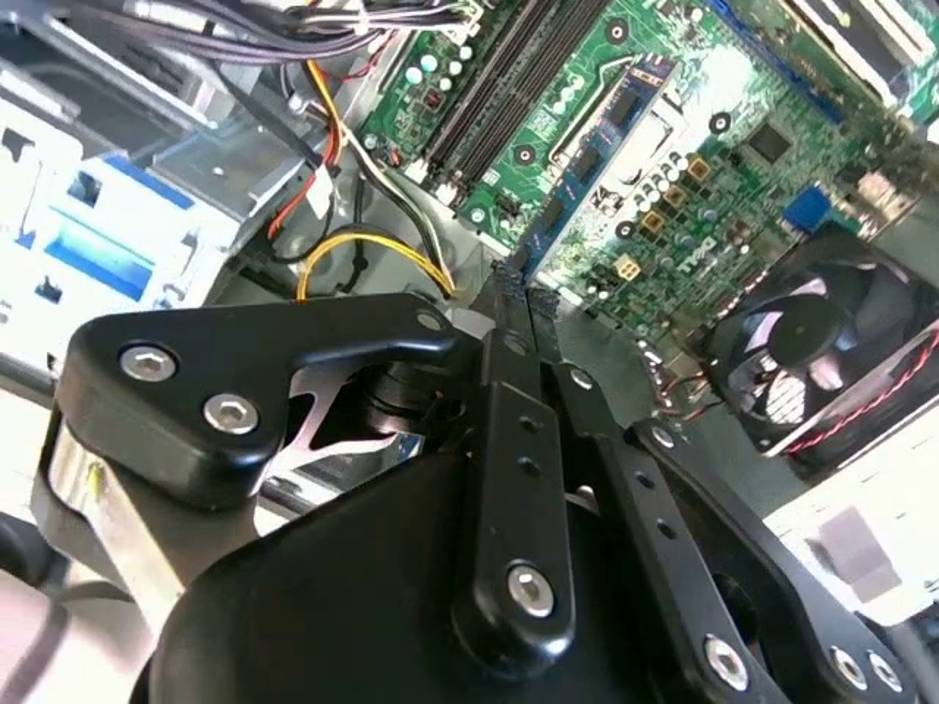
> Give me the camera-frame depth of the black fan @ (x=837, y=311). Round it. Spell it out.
twenty-six centimetres
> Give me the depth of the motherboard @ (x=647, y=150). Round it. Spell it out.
thirty-one centimetres
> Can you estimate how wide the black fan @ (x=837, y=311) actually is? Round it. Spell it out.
nine centimetres
